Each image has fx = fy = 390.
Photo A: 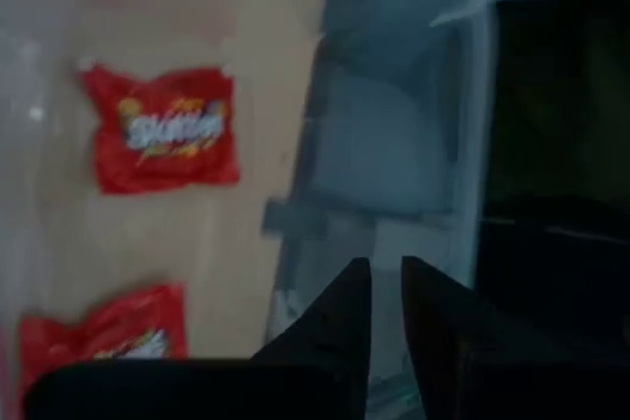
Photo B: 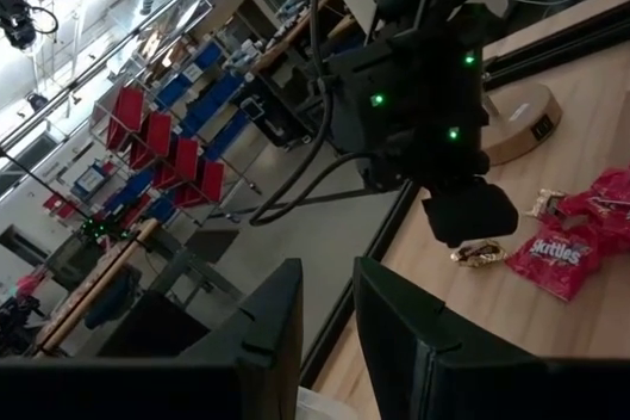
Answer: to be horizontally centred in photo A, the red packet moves right.
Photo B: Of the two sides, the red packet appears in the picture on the right.
